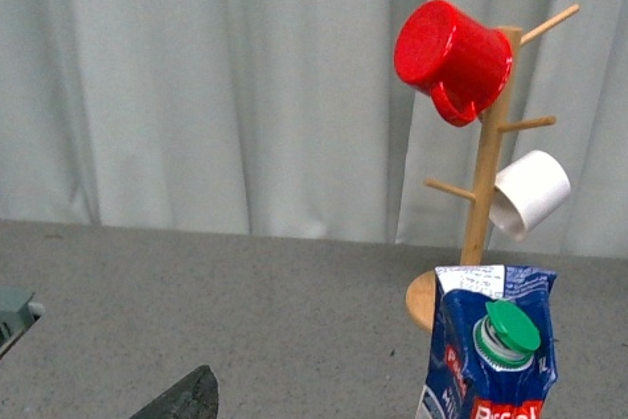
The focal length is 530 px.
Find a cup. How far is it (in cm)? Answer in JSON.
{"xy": [532, 188], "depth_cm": 51.2}
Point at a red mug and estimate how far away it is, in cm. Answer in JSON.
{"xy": [455, 60], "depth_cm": 39.3}
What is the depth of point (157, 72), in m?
0.60
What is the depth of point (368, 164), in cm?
65.3
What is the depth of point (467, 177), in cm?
65.4
